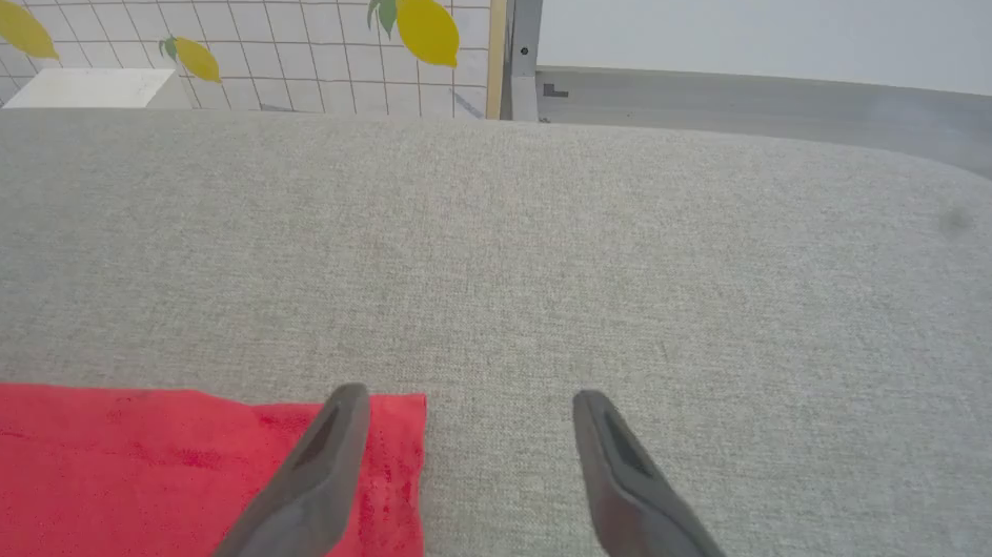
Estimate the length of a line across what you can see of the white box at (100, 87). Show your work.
Real size ≈ 23.9 cm
Edge pixels: (22, 87), (182, 87)
Size in the image = 182 - 22 = 160 px
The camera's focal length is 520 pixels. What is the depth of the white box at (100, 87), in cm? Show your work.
Distance from the camera = focal length · real size / size in the image = 520 · 23.9 / 160 = 77.7 cm
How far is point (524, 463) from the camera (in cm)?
15.2
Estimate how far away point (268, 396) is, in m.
0.16
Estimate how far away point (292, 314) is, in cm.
18.5
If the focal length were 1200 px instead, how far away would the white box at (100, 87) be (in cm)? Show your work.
Distance from the camera = focal length · real size / size in the image = 1200 · 23.9 / 160 = 179.2 cm
